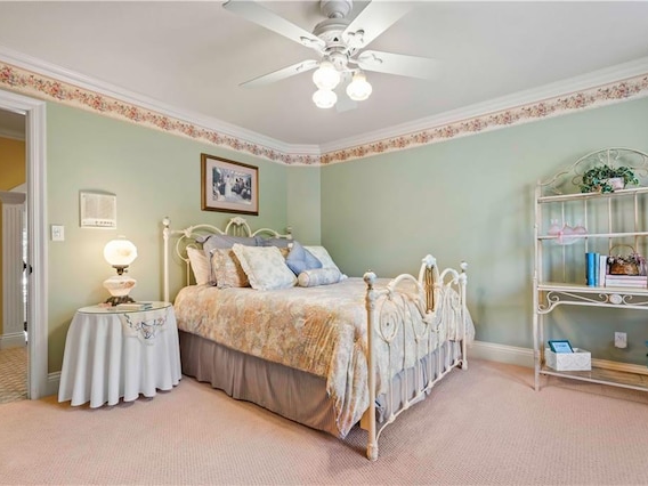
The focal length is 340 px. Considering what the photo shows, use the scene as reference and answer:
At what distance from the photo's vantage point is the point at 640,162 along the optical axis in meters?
2.61

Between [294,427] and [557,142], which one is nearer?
[294,427]

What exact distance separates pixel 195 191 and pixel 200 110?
0.82 meters

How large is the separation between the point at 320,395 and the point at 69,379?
5.92 feet

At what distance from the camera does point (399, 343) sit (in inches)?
79.3

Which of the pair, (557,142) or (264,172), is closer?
(557,142)

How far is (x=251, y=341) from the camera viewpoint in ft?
7.80

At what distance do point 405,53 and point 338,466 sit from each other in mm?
2643

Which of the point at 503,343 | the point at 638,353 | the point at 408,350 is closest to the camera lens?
the point at 408,350

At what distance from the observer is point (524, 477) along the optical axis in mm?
1578

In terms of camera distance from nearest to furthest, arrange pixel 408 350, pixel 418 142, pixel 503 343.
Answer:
1. pixel 408 350
2. pixel 503 343
3. pixel 418 142

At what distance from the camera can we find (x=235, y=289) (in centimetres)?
284

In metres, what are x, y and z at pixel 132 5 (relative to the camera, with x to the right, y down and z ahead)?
(-1.09, -1.36, 1.98)

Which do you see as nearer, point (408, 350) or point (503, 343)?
point (408, 350)

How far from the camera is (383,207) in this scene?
4.06 meters

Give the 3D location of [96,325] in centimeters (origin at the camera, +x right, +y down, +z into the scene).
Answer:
(-157, 57, 241)

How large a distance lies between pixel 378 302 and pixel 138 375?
1839 millimetres

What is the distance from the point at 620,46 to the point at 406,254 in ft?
8.06

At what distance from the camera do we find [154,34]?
2253 millimetres

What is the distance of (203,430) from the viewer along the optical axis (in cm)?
209

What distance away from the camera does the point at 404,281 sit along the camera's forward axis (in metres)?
3.13

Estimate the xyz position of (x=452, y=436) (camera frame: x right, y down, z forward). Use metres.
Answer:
(0.75, 1.13, 1.95)

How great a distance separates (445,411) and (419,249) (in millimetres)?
1862
